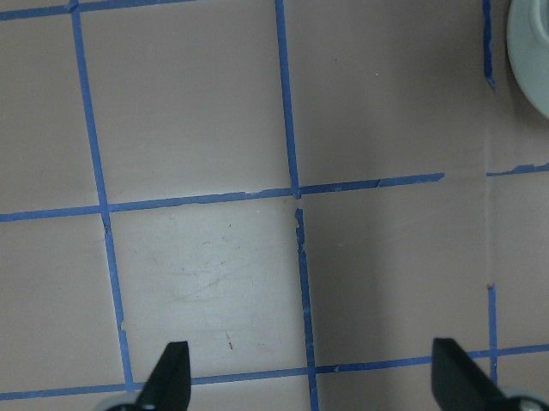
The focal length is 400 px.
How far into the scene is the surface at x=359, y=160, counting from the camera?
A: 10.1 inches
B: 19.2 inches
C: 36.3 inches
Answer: B
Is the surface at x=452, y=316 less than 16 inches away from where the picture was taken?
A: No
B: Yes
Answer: A
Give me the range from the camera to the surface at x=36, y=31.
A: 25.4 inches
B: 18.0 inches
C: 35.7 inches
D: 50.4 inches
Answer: B
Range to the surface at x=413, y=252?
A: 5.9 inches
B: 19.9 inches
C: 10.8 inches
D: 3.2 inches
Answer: B
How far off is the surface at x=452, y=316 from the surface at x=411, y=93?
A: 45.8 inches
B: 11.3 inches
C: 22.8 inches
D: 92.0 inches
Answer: B
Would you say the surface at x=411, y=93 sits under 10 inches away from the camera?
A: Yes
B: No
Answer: B
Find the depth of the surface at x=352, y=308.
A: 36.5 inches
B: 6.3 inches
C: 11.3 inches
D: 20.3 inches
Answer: D
